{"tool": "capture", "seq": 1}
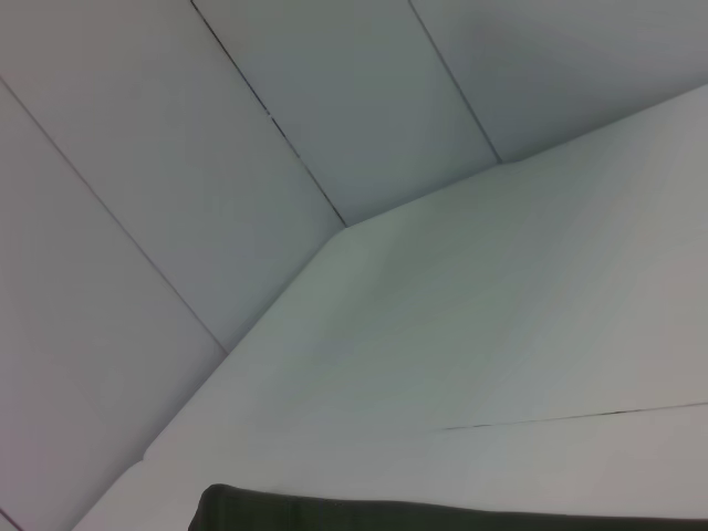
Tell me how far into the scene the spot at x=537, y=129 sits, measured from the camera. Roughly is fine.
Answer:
~1009 millimeters
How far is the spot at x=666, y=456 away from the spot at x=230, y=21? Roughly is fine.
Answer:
~1033 millimeters
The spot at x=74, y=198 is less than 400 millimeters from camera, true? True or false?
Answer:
False
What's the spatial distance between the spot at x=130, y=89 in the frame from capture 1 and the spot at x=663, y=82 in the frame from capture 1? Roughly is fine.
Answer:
~788 millimeters
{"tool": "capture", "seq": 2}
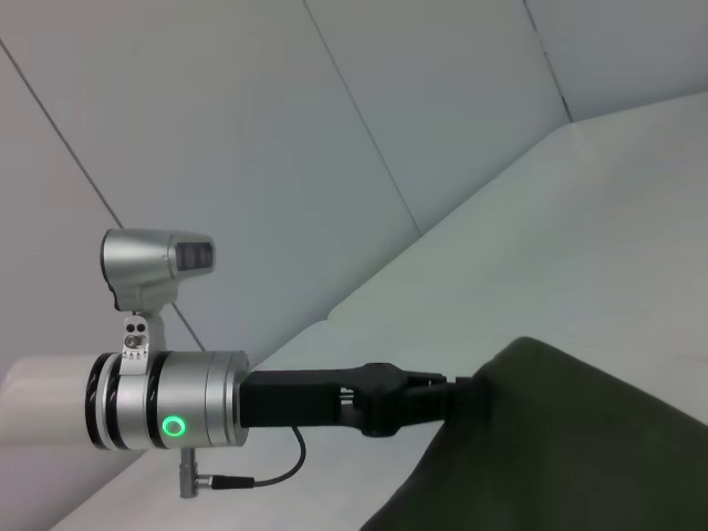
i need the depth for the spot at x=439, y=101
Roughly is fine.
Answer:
~1069 millimeters
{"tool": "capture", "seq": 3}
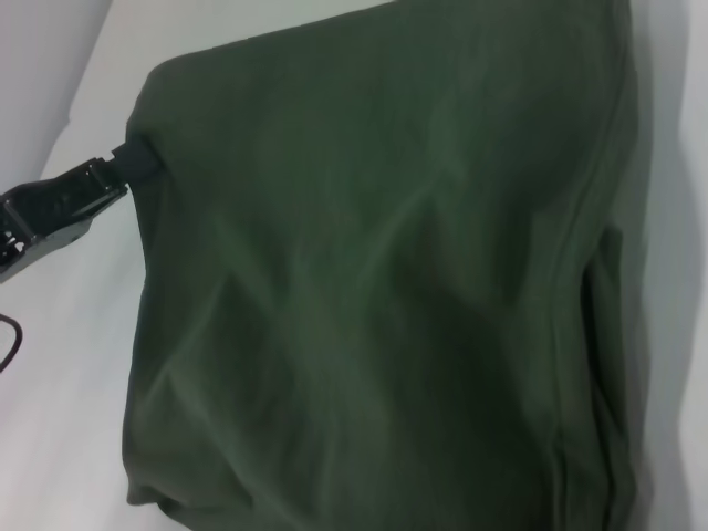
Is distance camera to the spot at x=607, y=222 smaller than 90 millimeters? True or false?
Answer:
False
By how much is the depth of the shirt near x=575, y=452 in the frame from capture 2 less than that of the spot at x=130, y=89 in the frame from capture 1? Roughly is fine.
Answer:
643 millimeters
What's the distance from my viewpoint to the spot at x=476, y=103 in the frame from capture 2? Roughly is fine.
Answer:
~1107 millimeters
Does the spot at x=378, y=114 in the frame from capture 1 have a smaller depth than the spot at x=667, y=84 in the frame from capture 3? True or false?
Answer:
False
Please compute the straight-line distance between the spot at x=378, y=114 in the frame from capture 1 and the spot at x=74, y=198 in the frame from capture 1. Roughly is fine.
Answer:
~499 millimeters
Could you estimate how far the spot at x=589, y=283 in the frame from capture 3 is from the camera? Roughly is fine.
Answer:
~226 millimeters
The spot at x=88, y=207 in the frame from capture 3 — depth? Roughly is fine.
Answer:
~339 millimeters
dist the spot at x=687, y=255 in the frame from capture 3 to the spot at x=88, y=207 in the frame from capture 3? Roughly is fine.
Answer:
~272 millimeters
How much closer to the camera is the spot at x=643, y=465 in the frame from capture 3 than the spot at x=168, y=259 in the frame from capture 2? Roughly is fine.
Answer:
223 millimeters
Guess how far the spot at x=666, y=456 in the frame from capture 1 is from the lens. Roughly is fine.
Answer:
~407 millimeters
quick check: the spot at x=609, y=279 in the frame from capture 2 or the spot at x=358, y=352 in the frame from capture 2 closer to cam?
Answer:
The spot at x=609, y=279 in the frame from capture 2
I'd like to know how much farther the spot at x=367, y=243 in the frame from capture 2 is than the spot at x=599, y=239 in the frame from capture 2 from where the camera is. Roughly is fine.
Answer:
~288 millimeters
